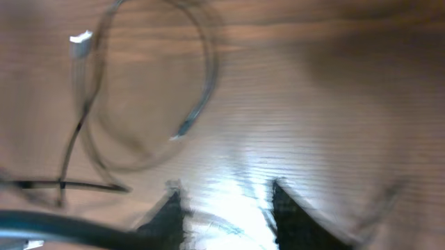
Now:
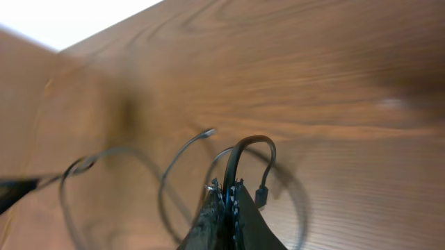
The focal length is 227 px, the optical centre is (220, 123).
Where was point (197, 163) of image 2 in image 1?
[125, 93]
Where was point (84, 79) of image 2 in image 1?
out of view
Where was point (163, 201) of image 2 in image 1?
[88, 146]
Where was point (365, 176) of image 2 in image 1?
[338, 84]
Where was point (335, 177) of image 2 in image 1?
[302, 89]
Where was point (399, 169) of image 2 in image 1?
[378, 71]
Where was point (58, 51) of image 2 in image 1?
out of view
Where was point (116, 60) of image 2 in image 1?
out of view
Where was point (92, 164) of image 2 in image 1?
out of view
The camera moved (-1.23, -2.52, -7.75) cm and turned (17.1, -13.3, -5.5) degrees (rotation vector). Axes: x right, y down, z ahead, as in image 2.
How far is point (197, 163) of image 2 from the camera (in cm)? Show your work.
In image 1: (125, 93)
Lens distortion: small
Without the rotation = (125, 93) rotated by (-17.1, 13.3, 5.5) degrees = (182, 155)
Shift in x = 182 − 197 = -15 px
Pixels from centre = 182 − 220 = -38 px
Depth = (focal length × move right − pixels from centre × move ahead) ÷ shift = (227 × (-1.23) − (-38) × (-7.75)) ÷ (-15) = (-279.21 − 294.5) ÷ (-15) = -573.71 ÷ (-15) = 38.2 cm
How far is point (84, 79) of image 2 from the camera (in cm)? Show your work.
In image 1: out of view, so can't triangulate
Depth ≈ 68.8 cm
